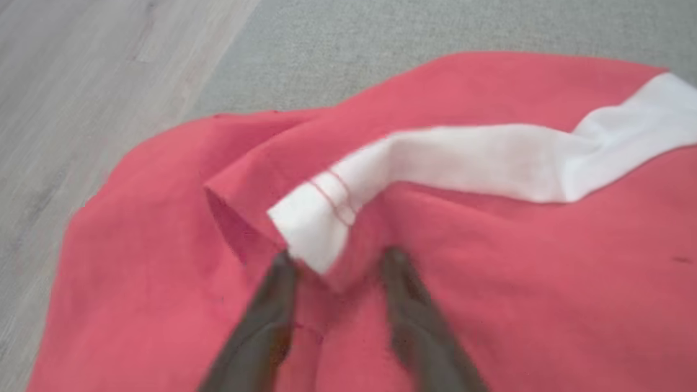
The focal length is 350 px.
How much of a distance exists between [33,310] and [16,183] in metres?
0.266

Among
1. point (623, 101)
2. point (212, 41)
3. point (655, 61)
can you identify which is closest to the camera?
point (623, 101)

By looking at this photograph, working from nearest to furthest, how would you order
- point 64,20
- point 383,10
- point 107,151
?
point 383,10 → point 107,151 → point 64,20

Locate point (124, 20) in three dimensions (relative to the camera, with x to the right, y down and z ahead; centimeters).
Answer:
(-50.6, -39.8, 80.2)

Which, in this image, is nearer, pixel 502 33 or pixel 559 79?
pixel 559 79

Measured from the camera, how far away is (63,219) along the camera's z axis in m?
0.594

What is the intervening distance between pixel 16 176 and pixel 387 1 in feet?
2.599

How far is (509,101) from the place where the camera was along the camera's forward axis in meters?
0.137

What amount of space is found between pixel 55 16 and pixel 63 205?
0.540 m

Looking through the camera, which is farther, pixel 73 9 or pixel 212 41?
pixel 73 9

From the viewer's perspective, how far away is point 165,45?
762 millimetres

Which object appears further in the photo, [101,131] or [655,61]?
[101,131]

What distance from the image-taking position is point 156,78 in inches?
28.59

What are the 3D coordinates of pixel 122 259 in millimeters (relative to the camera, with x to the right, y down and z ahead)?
(-94, 26, 140)

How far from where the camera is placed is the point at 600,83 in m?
0.134

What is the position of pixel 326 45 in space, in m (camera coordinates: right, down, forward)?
(-0.012, -0.080, 0.195)

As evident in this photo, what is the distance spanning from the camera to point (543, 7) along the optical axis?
184mm

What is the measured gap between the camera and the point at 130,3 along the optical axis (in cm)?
82.5

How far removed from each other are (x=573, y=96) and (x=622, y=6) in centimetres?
9.1

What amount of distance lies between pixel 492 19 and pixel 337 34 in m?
0.079

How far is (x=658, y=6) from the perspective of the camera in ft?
0.581

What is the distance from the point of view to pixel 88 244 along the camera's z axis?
0.474 ft
